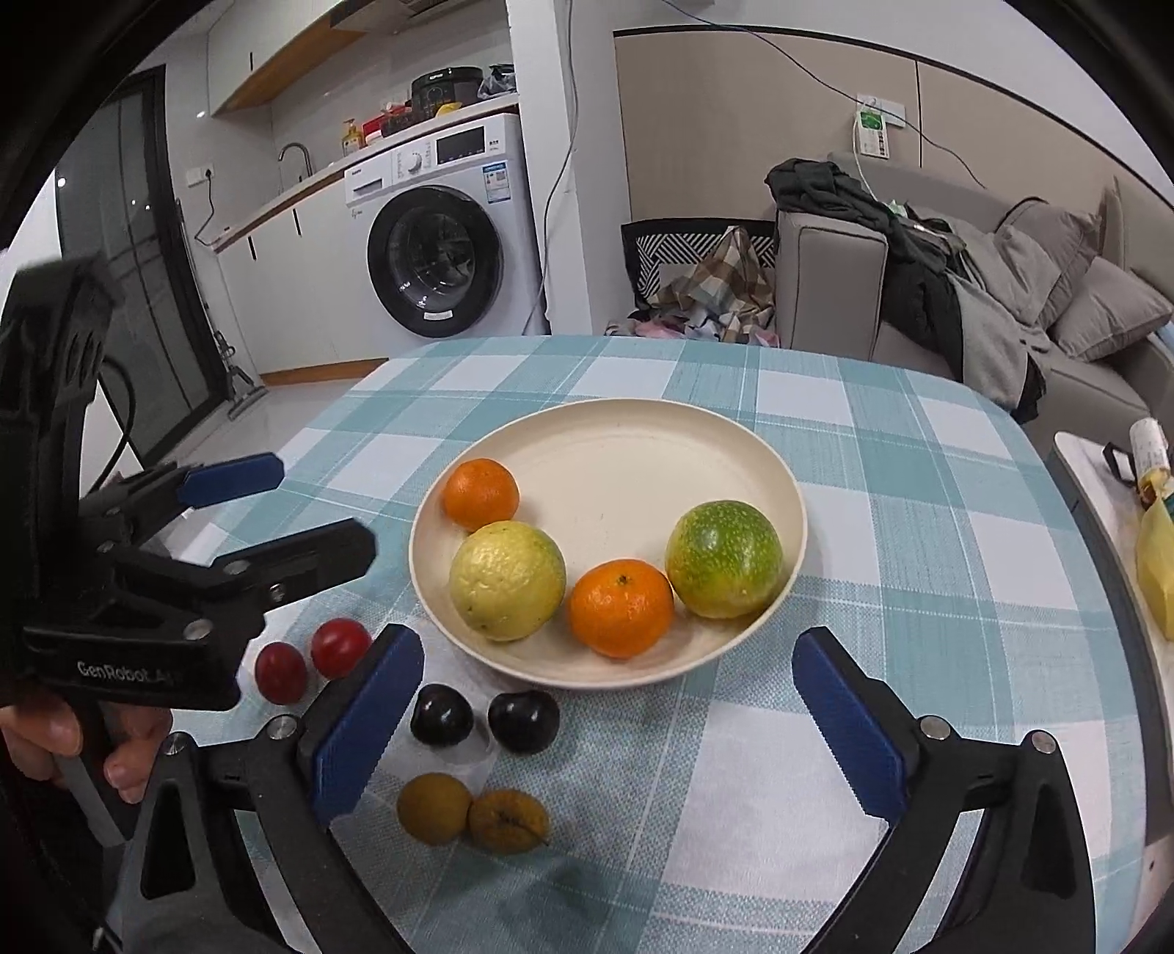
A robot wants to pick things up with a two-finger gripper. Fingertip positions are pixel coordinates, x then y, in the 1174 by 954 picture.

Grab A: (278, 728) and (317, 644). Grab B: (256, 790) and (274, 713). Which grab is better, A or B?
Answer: A

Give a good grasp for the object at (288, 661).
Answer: [[274, 747], [304, 626]]

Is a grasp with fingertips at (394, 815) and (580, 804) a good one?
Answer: Yes

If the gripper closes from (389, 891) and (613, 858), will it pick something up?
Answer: No

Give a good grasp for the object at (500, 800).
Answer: [[478, 881], [486, 759]]

